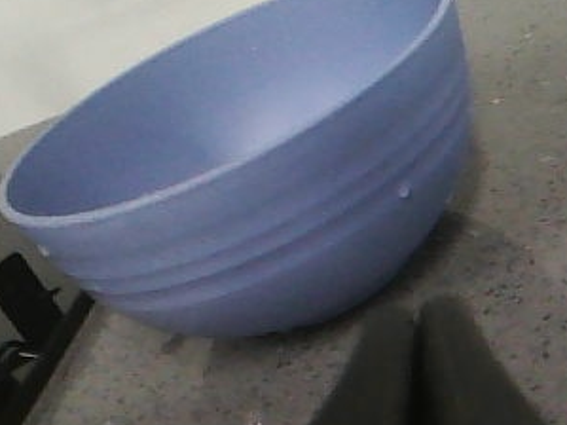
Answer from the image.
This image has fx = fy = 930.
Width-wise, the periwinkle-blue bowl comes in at 119 millimeters.
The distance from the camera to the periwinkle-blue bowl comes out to 219 millimeters.
